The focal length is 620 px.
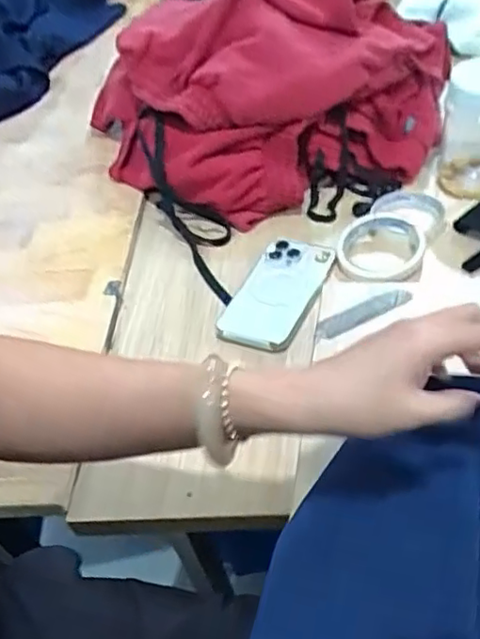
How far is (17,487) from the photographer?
0.535 meters

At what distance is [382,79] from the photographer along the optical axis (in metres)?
0.793

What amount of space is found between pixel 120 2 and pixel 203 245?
0.660 meters

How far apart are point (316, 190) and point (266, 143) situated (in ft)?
0.325

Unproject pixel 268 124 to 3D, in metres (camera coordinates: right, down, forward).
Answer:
(0.036, -0.211, 0.752)

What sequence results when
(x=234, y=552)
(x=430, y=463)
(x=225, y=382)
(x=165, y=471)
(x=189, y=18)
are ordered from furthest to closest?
(x=189, y=18), (x=234, y=552), (x=165, y=471), (x=430, y=463), (x=225, y=382)

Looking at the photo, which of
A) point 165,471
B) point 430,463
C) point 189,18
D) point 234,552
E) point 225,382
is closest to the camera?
point 225,382

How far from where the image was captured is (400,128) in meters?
0.787

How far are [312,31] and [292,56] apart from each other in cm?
5.0

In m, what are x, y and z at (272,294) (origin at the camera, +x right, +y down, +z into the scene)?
(0.037, -0.023, 0.679)

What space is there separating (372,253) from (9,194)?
0.475 meters

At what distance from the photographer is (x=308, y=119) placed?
0.757 m

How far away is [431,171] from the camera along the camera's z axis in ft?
2.751

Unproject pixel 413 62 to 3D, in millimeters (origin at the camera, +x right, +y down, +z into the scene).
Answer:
(207, -292, 781)

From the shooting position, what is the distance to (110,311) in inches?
27.56

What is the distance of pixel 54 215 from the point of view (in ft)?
2.718

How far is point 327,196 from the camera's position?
0.817 metres

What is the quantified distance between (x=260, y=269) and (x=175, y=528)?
323mm

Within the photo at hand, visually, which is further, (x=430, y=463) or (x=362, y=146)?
(x=362, y=146)

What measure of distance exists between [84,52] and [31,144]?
0.838 ft

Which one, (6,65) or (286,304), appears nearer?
(286,304)

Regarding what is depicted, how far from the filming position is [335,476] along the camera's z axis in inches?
17.02

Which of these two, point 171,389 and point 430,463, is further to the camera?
point 430,463
